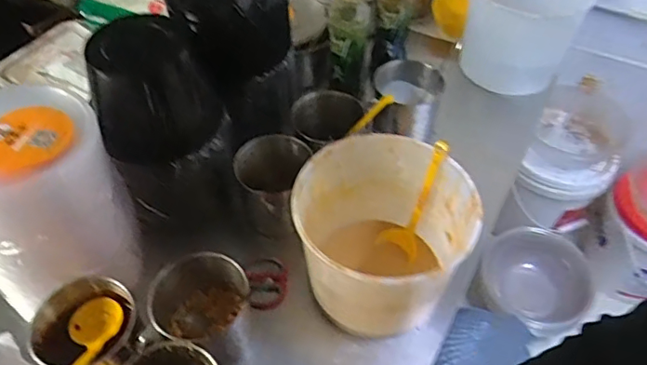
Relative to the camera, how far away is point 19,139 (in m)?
0.553

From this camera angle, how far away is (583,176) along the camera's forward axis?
1.410m

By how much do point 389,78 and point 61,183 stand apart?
536 mm

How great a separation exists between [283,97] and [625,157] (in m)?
1.045

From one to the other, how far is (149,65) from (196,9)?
0.395ft

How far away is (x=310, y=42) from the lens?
90.3 centimetres

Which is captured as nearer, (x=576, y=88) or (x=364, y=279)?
(x=364, y=279)

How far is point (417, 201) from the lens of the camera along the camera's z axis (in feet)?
2.328

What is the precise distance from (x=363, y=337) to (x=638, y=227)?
3.289 feet

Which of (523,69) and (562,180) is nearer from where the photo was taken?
(523,69)

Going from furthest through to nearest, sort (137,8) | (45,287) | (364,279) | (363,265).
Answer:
(137,8) → (363,265) → (45,287) → (364,279)

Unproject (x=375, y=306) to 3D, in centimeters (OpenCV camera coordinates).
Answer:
(5.7, 13.7, 58.7)

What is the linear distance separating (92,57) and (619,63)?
1.237 meters

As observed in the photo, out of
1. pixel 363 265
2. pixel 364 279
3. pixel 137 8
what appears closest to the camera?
pixel 364 279

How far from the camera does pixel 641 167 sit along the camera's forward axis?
1.406 m

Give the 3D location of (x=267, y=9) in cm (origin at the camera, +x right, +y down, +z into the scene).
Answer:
(-7.7, -23.7, 73.2)

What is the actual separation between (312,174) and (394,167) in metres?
0.117

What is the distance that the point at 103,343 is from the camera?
61.5cm

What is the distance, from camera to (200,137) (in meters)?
0.707

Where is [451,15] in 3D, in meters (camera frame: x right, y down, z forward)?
(0.269, -0.351, 1.120)

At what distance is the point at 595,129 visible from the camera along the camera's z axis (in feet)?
5.025

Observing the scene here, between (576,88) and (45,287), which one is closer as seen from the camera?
(45,287)

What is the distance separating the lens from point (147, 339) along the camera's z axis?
23.33 inches
